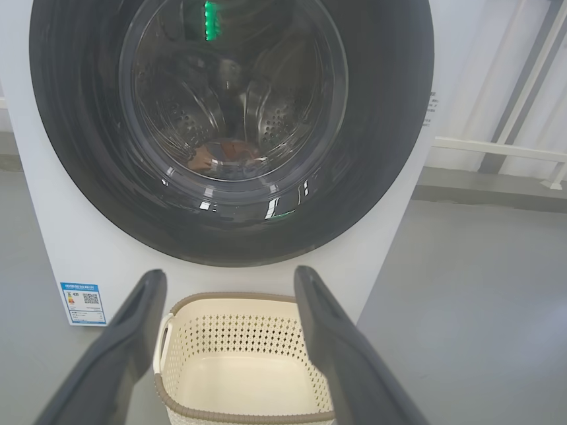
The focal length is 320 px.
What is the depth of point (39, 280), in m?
0.72
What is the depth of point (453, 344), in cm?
66.8
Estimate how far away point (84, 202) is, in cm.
46.9
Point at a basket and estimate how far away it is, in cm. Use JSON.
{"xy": [241, 384], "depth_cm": 56.3}
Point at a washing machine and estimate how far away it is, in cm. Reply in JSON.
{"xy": [226, 110], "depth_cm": 45.1}
